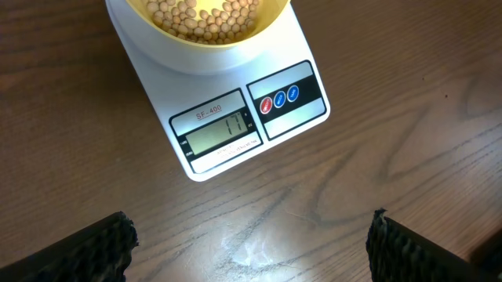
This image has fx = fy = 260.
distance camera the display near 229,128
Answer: 22.4 cm
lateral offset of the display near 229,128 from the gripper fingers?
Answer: left 2.0 cm
